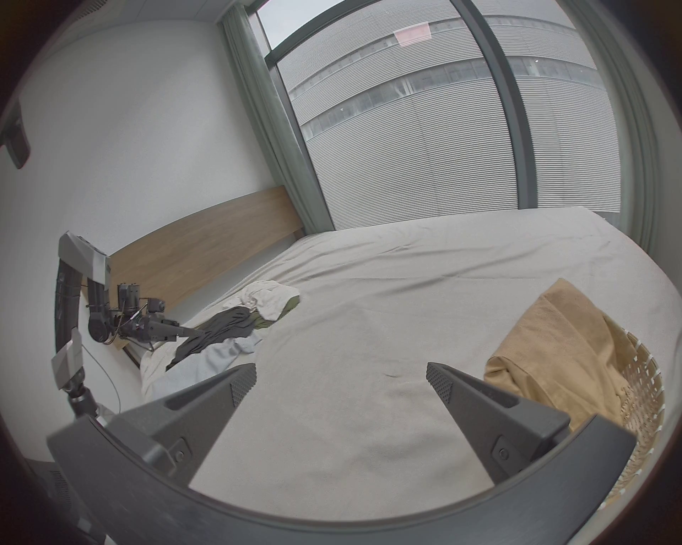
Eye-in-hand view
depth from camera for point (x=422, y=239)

That's 74.0 cm.

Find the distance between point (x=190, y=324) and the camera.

Maybe 70.5 cm.

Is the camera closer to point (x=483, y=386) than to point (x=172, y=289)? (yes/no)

Yes.

